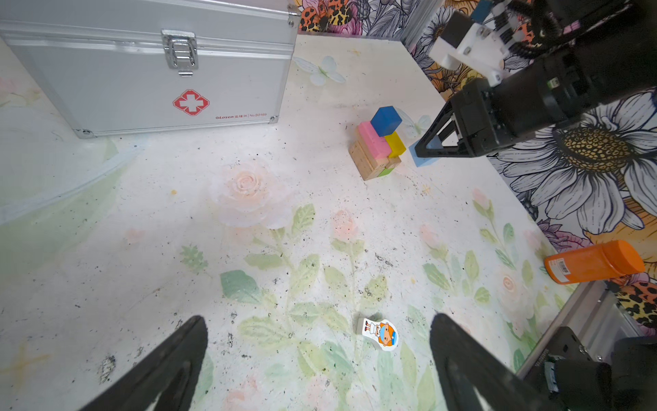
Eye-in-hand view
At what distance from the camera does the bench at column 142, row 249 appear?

25.0 cm

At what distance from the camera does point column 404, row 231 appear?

38.0 cm

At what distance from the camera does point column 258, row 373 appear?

23.7 cm

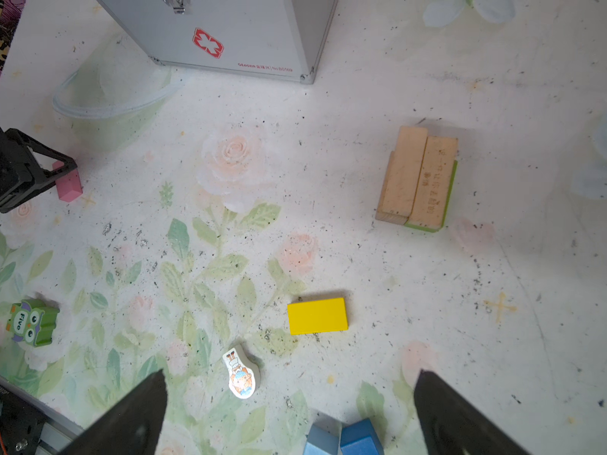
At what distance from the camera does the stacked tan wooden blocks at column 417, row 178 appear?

23.5 cm

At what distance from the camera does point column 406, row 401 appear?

24.2 cm

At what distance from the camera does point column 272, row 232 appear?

30.0 cm

